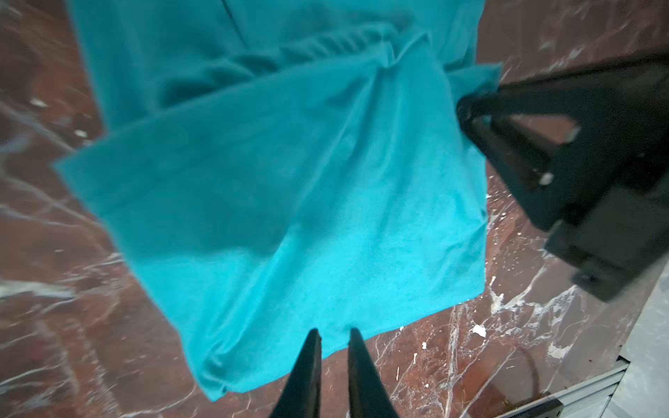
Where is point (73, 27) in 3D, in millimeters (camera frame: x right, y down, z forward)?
(-104, -68, 93)

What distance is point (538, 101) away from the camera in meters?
0.105

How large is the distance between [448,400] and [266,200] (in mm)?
309

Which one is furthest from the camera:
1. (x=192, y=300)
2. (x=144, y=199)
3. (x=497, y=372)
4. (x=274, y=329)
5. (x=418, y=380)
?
(x=497, y=372)

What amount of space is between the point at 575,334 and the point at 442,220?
0.372m

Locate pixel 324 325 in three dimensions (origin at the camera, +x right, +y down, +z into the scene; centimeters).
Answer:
(-0.7, 7.0, 15.3)

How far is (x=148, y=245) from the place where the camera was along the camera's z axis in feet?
0.341

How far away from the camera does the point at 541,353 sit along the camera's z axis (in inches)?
12.60

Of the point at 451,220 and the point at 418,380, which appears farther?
the point at 418,380

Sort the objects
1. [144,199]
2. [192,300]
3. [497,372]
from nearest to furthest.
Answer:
1. [144,199]
2. [192,300]
3. [497,372]

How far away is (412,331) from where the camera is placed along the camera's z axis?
0.217m

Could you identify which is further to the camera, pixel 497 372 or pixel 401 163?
pixel 497 372

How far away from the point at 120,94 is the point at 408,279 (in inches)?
6.97

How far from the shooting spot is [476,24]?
13.8cm

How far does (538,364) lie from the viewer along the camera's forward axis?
32.6cm

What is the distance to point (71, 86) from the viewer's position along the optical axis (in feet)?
0.322

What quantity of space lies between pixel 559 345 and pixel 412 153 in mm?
395

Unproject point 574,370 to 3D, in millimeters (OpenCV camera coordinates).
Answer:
(380, 239, 377)

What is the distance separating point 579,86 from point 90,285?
9.34 inches

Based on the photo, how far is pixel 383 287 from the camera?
0.515 ft

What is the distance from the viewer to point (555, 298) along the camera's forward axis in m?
0.291

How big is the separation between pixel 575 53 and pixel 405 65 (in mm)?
178

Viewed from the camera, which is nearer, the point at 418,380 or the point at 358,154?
the point at 358,154
